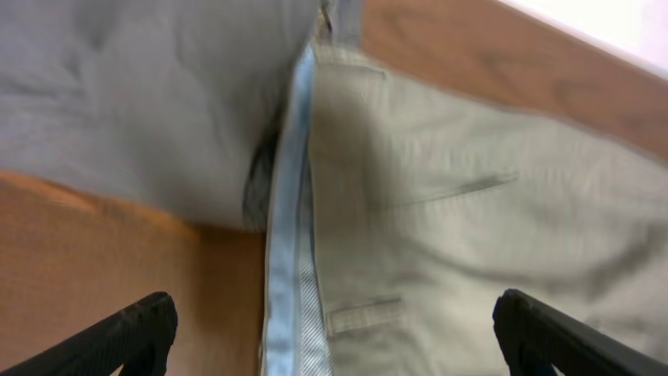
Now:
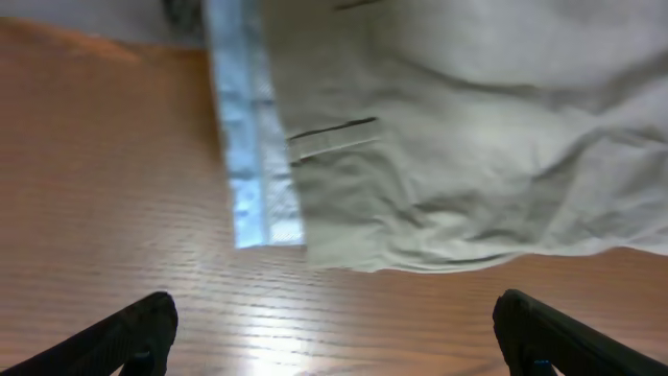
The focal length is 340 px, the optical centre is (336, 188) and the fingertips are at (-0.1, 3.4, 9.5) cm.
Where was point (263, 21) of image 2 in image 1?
[311, 212]
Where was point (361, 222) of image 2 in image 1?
out of view
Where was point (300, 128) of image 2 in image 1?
[339, 304]
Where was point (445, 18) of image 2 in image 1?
[449, 219]
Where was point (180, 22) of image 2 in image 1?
[249, 210]
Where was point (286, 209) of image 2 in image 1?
out of view
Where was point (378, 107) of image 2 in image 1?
[402, 288]
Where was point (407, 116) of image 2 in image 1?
[427, 298]
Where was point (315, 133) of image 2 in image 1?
[352, 308]
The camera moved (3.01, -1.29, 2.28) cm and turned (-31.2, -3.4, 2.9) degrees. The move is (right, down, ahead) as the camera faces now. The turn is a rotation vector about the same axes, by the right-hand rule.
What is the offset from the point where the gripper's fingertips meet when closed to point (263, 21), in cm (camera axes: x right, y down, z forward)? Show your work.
Same point in image 1: (311, 212)
Lens distortion: small
With the camera's turn undone = (311, 212) rotated by (31.2, 3.4, -2.9) degrees = (326, 15)
Parallax in x = 326 − 263 = 63 px
Pixels from centre = 326 − 336 = -10 px
Depth = (focal length × move right − pixels from centre × move ahead) / parallax = (340 × 3.01 − (-10) × 2.28) / 63 = (1023.4 − (-22.8)) / 63 = 1046.2 / 63 = 16.6 cm
Right of the camera = (x − centre x) × depth / focal length = (263 − 336) × 16.6 / 340 = -3.6 cm
Down from the camera = (y − centre y) × depth / focal length = (21 − 188) × 16.6 / 340 = -8.2 cm
Offset = (right, down, depth) − fingertips = (-3.6, -8.2, 16.6) − (-0.1, 3.4, 9.5) = (-3.5, -11.6, 7.1) cm
Is that point where the fingertips would close? no
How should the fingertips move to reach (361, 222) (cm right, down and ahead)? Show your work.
Same point in image 1: out of view, so can't triangulate
Depth ≈ 17.9 cm
Right of the camera = (x − centre x) × depth / focal length = (361 − 336) × 17.9 / 340 = 1.3 cm
Down from the camera = (y − centre y) × depth / focal length = (222 − 188) × 17.9 / 340 = 1.8 cm
Offset = (right, down, depth) − fingertips = (1.3, 1.8, 17.9) − (-0.1, 3.4, 9.5) = (1.4, -1.6, 8.4) cm
Is that point where the fingertips would close? no
